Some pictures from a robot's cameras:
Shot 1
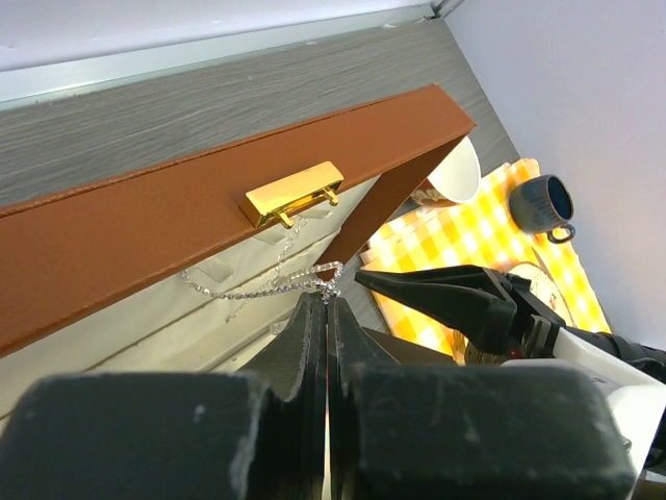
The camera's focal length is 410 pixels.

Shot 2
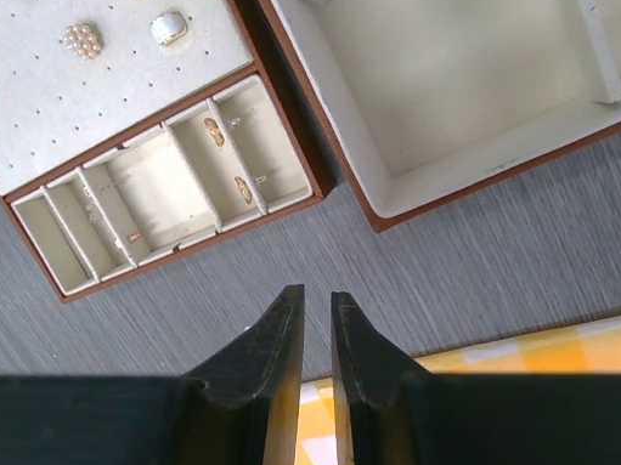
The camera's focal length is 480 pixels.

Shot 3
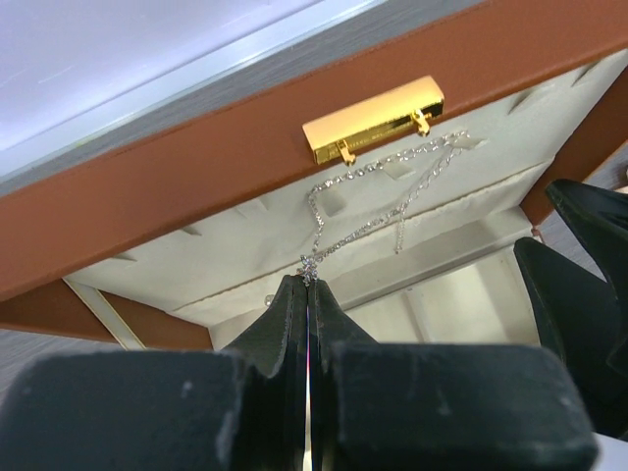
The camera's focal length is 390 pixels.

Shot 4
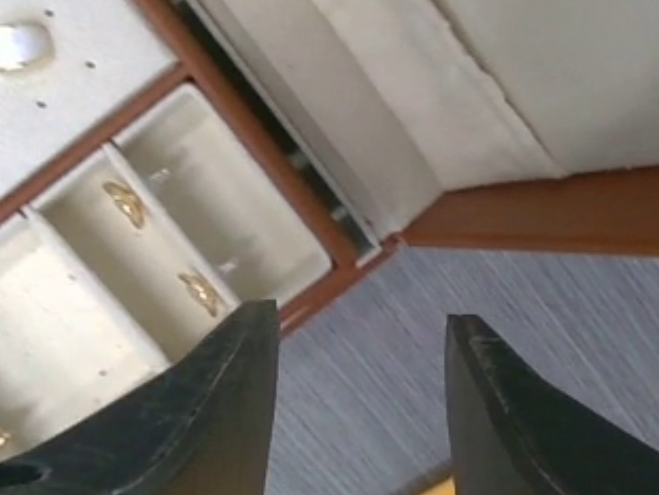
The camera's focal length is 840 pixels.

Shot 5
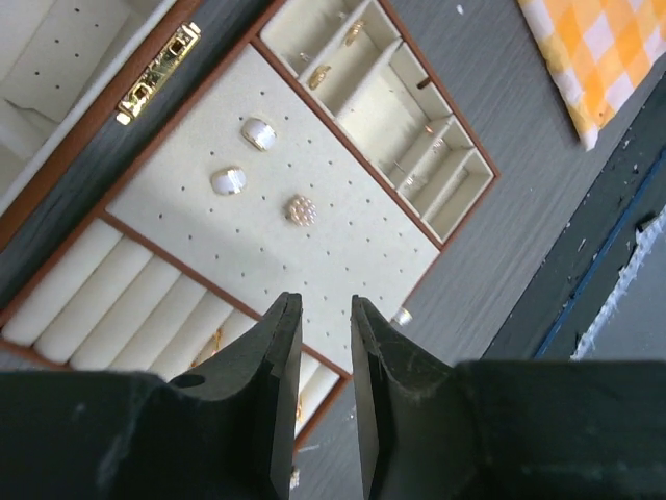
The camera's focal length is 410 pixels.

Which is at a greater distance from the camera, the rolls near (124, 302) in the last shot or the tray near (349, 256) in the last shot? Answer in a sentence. It would be the tray.
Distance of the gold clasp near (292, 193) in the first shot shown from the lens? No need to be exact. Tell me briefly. Close to 11 centimetres.
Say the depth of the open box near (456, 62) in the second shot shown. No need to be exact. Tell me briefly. Roughly 19 centimetres.
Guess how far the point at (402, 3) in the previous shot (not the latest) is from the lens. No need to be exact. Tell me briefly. 17 centimetres from the camera.
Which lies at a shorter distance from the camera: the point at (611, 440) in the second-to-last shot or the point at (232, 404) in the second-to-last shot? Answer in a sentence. It's the point at (611, 440) in the second-to-last shot.
